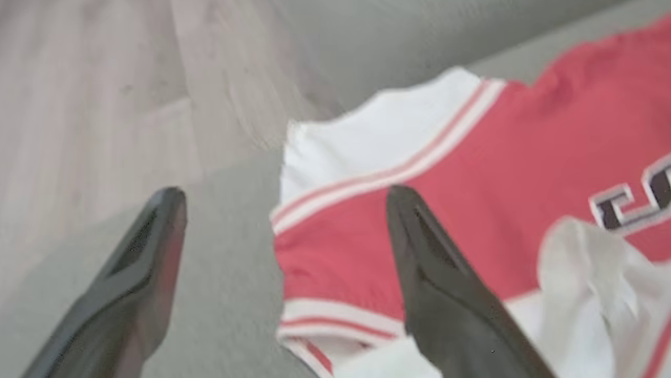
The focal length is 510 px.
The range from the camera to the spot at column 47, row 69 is 137 cm.
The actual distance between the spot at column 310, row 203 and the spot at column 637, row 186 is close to 15 cm.
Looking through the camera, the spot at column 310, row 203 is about 27 cm away.
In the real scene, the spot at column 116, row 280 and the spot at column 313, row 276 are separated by 16 cm, point to point.
